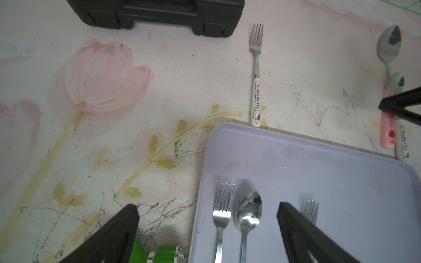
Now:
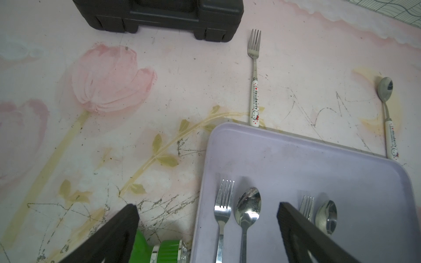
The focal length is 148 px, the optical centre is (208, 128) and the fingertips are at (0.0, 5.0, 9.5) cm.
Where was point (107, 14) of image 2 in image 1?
[100, 9]
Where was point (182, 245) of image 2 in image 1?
[179, 252]
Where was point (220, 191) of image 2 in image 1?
[219, 195]
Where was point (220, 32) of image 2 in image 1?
[219, 26]
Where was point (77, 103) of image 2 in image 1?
[70, 104]
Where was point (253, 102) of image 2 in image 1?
[254, 100]
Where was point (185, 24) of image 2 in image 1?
[182, 19]
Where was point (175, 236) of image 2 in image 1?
[172, 241]
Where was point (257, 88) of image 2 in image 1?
[259, 86]
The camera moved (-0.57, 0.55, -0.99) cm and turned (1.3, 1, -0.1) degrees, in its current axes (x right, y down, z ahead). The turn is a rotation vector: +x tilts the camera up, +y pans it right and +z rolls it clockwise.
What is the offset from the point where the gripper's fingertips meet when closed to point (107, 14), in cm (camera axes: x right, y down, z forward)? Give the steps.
Same point in image 1: (100, 9)
Lens distortion: small
Corrected for the turn = (100, 9) rotated by (-1.3, -1, 0.1) degrees = (98, 13)
Parallax in x = 98 - 107 = -9 px, too small to triangulate
Depth: about 20.2 cm
Right of the camera: about -13.8 cm
Down from the camera: about -14.7 cm
Offset = (right, down, depth) - fingertips = (-13.8, -14.7, 20.2) - (0.0, 5.0, 9.5) = (-13.8, -19.7, 10.7) cm
Would closing now pinch that exact spot? no
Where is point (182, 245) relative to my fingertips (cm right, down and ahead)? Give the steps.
Same point in image 1: (179, 252)
Lens distortion: small
Corrected for the turn = (179, 252) rotated by (-1.3, -1, 0.1) degrees = (175, 258)
Parallax in y = 258 - 245 = 13 px
Pixels from centre = 258 - 128 = 130 px
Depth = (focal length * move down - pixels from centre * move ahead) / parallax = (148 * 0.55 - 130 * (-0.99)) / 13 = (81.4 - (-128.7)) / 13 = 210.1 / 13 = 16.2 cm
Right of the camera: about -2.8 cm
Down from the camera: about 12.1 cm
Offset = (right, down, depth) - fingertips = (-2.8, 12.1, 16.2) - (0.0, 5.0, 9.5) = (-2.8, 7.1, 6.7) cm
Would closing now pinch that exact spot? no
